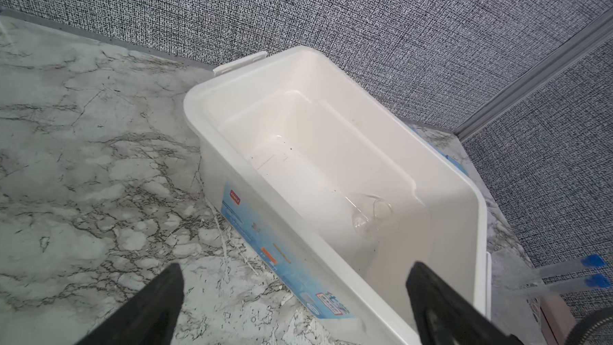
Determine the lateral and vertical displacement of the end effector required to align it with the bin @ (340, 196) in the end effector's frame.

3.6 inches to the right / 7.3 inches down

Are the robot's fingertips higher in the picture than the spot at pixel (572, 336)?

yes

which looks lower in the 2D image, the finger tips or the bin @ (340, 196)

the finger tips

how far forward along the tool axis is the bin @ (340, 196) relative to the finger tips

approx. 11.1 inches

